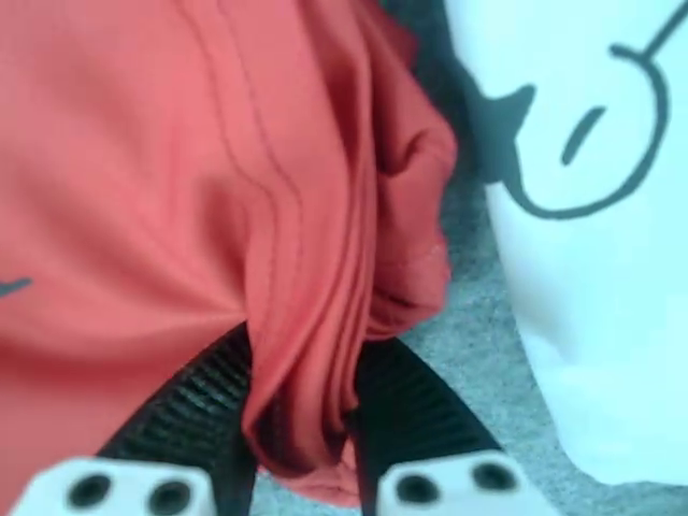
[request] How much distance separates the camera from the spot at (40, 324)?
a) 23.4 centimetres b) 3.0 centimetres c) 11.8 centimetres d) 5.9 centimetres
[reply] c
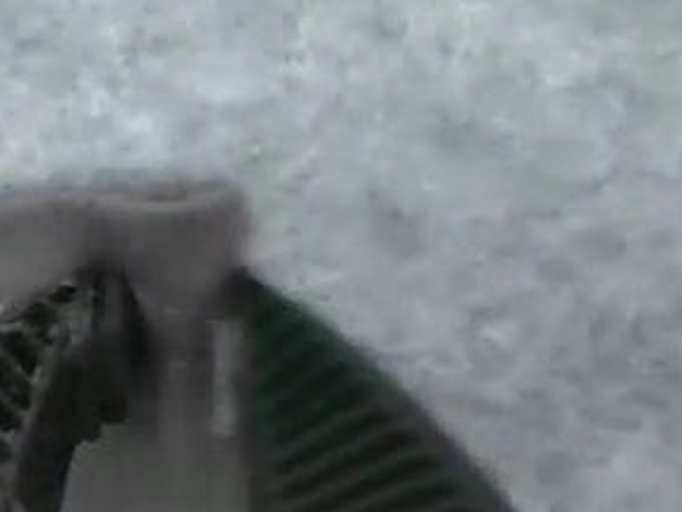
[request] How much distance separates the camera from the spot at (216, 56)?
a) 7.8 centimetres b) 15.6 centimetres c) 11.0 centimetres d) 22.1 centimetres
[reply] c
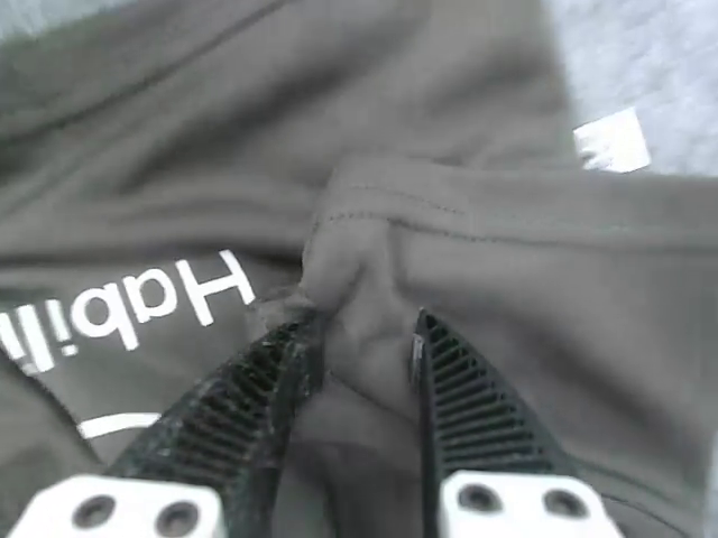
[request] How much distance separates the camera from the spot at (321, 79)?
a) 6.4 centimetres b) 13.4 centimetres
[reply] b
